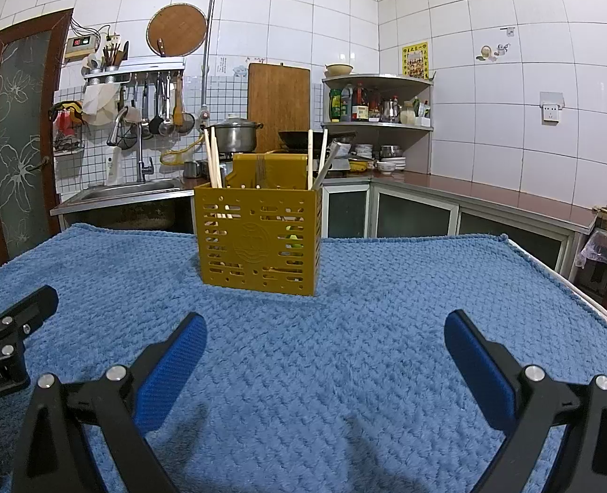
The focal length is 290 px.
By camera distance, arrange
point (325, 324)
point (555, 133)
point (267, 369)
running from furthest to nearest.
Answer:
point (555, 133) → point (325, 324) → point (267, 369)

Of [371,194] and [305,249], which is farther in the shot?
[371,194]

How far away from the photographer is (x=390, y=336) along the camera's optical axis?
10.72 inches

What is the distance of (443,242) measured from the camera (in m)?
0.513

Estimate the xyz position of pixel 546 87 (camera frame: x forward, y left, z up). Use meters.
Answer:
(0.904, -1.227, 0.793)

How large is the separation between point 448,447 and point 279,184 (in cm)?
35.6

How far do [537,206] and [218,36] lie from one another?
1879 millimetres

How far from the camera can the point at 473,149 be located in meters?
1.430

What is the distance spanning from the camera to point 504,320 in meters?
0.275

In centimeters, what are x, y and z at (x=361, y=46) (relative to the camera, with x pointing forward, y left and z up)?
(180.1, -42.1, 152.2)

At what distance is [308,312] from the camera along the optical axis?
12.35 inches

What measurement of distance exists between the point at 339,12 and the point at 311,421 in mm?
2358

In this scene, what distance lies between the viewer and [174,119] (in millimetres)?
1338

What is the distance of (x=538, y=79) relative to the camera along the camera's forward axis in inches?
36.71

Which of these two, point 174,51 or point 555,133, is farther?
point 174,51

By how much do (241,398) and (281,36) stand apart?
77.97 inches

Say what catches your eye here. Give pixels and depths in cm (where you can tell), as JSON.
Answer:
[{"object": "towel", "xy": [370, 319], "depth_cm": 30.2}, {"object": "caddy", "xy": [260, 239], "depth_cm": 33.8}, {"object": "darker handle", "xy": [326, 170]}]

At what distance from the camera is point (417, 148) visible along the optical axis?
5.889 ft
